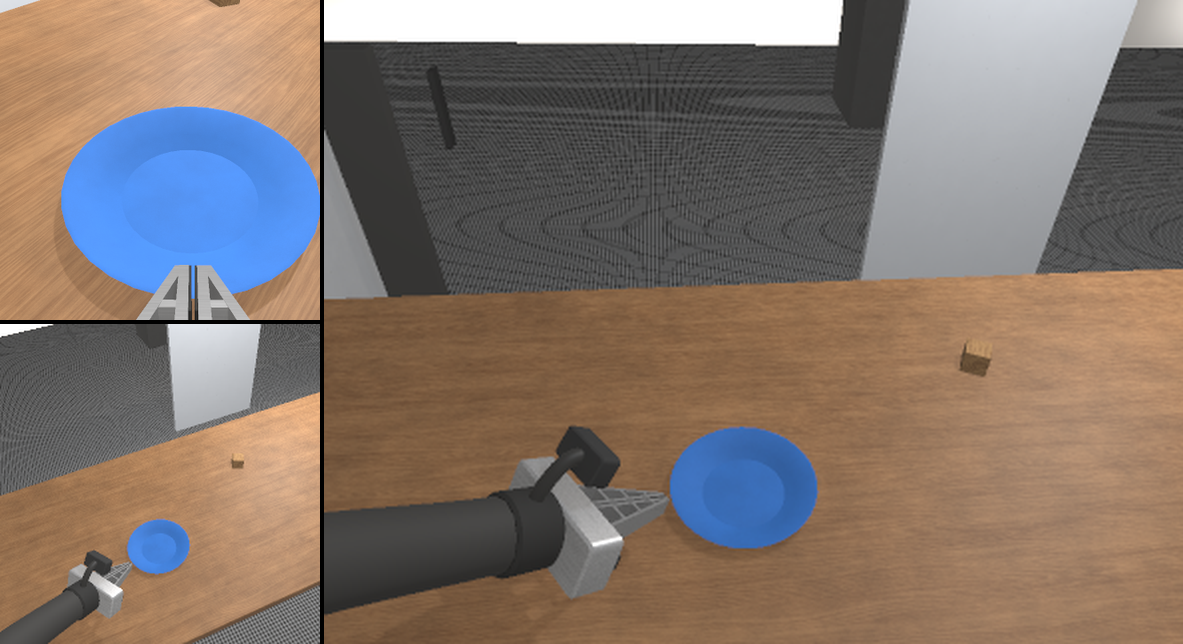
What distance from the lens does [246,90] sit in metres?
0.37

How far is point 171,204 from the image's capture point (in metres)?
0.25

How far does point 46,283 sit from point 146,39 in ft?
1.12

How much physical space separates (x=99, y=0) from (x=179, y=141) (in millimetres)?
380

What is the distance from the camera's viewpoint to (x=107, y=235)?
0.22 m

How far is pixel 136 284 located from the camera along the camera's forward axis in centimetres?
18.9

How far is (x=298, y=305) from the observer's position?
198mm

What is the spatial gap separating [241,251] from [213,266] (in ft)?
0.07

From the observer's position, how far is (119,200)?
0.837 ft

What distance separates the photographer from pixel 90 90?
374 mm

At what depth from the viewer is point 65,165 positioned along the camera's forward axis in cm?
29.1

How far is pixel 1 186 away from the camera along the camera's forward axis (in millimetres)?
276

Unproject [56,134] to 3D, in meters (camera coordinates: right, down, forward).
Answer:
(-0.091, -0.022, 0.321)

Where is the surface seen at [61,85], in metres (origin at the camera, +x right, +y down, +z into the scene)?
(-0.103, -0.078, 0.382)

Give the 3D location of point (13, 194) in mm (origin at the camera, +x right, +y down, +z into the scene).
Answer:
(-108, 25, 270)

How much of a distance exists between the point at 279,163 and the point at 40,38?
14.05 inches
